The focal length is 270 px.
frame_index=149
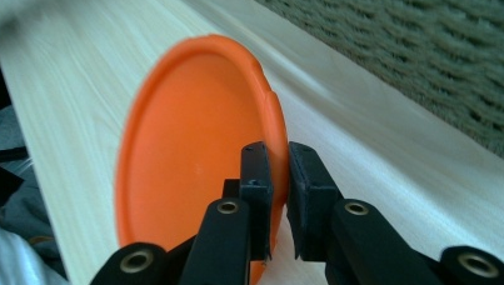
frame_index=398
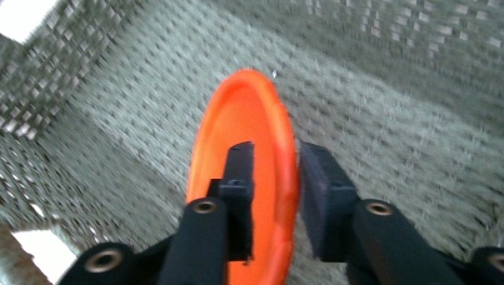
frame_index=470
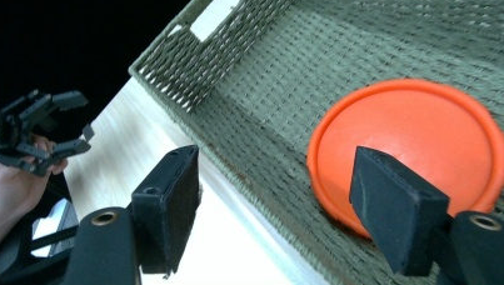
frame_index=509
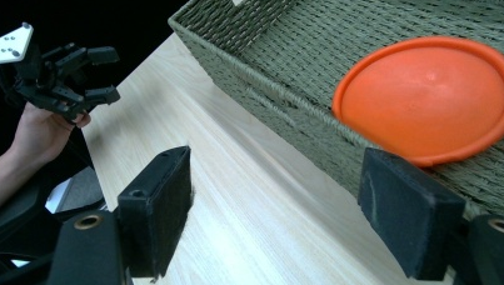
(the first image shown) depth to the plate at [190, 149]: 17.7 centimetres
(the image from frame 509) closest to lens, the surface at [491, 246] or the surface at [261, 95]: the surface at [491, 246]
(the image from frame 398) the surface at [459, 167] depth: 19.2 centimetres
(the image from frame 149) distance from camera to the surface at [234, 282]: 4.7 centimetres
